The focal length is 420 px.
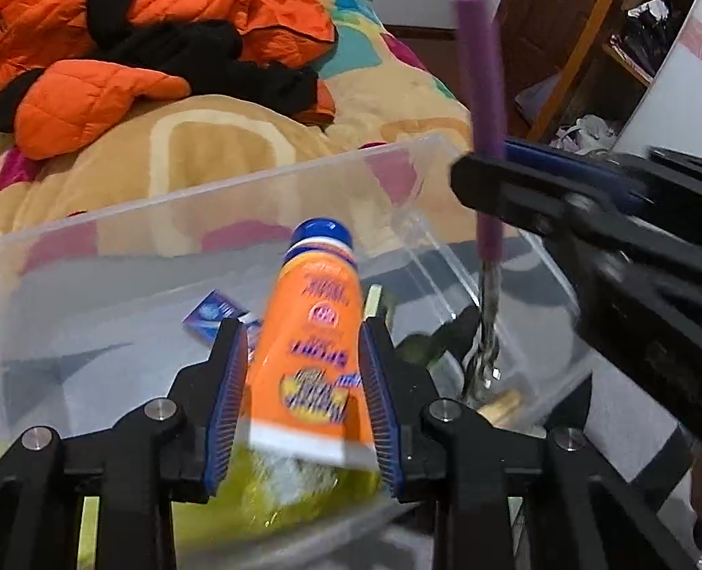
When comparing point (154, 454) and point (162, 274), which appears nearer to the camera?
point (154, 454)

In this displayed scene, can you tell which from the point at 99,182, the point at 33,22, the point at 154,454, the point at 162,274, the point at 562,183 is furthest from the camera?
the point at 33,22

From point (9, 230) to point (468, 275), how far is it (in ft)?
1.470

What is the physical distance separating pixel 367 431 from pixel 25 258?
16.8 cm

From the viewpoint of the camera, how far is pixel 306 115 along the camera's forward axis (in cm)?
54.2

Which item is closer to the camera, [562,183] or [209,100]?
[562,183]

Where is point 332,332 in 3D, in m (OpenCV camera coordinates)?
(-0.008, 0.020, 0.180)

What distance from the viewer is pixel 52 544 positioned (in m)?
0.045

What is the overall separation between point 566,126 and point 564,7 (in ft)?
2.671

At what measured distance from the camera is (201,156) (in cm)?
36.4

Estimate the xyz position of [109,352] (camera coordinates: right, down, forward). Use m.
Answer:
(-0.128, 0.041, 0.198)

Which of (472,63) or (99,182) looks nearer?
(472,63)

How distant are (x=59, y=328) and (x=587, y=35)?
150.4 cm

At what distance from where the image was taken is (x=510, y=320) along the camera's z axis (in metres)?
0.260

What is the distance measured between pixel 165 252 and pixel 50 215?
0.731 ft

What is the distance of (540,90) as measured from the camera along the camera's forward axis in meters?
1.602

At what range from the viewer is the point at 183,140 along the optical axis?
361mm

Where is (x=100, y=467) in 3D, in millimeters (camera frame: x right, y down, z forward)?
(-42, 34, 60)

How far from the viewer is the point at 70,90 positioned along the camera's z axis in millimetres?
320

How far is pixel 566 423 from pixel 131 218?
0.275 meters

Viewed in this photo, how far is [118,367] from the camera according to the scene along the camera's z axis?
19.6 centimetres

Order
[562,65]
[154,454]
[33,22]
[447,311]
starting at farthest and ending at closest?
[562,65], [33,22], [447,311], [154,454]

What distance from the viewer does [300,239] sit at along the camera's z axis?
0.220 metres
